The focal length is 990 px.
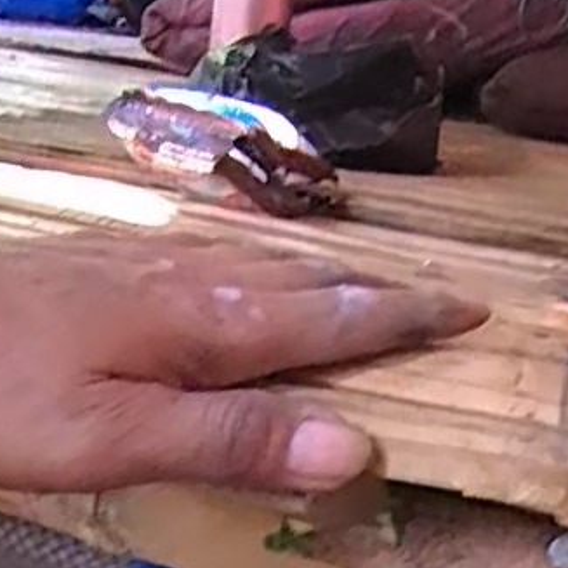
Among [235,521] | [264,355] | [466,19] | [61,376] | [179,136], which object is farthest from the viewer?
[466,19]

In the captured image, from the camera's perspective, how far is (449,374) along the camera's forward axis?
0.252 meters

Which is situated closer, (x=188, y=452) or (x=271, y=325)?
(x=188, y=452)

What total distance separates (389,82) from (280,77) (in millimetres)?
69

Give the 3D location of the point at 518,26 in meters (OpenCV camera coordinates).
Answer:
(0.227, -0.249, 0.948)

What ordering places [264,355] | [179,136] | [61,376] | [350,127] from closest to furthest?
[61,376], [264,355], [179,136], [350,127]

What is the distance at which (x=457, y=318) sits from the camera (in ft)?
0.865

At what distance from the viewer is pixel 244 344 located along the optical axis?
229mm

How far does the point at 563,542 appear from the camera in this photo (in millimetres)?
238

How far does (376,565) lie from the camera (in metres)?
0.251

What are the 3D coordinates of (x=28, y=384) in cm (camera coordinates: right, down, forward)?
(-5.3, 2.1, 20.7)

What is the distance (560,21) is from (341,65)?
0.428m

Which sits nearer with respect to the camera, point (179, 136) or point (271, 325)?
point (271, 325)

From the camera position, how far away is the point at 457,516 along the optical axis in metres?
0.251

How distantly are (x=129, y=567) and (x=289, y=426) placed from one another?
160mm

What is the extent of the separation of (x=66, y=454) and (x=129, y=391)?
0.059ft

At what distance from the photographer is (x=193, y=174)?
0.411 metres

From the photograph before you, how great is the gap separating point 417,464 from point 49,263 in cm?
9.6

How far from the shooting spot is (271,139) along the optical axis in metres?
0.433

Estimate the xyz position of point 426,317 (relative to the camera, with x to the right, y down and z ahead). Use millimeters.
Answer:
(37, 9, 258)

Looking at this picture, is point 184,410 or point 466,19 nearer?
point 184,410

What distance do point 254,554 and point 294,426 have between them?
0.304 feet

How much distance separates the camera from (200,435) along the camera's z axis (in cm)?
21.0
